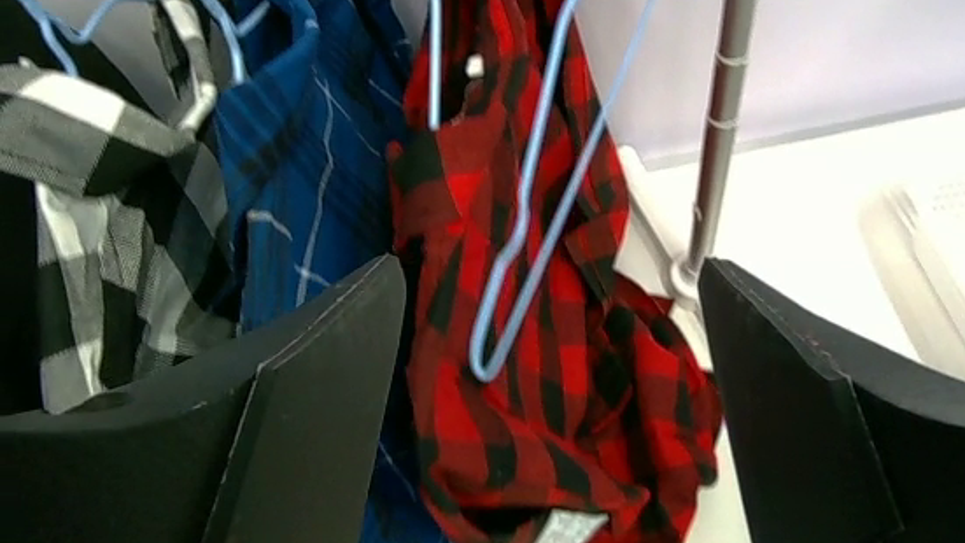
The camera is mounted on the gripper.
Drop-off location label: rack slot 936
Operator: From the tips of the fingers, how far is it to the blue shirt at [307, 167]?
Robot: approximately 24.3 centimeters
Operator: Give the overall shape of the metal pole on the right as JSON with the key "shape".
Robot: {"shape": "cylindrical"}
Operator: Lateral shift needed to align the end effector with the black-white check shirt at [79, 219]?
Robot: left: 20.0 centimeters
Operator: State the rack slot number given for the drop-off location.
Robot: Rack slot 936
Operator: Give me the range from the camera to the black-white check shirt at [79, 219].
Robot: approximately 28.1 centimeters
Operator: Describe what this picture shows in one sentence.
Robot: Several pieces of clothing, including red-black, blue and black-white ones, hang on or near light blue hangers beside a metal pole, with dark gripper fingers at the sides.
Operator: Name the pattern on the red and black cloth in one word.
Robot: Checkered
